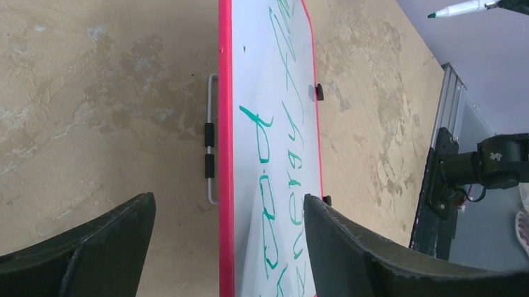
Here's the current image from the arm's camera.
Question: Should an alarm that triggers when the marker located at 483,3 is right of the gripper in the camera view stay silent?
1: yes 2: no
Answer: 2

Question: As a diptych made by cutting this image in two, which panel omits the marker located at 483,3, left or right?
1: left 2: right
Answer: 1

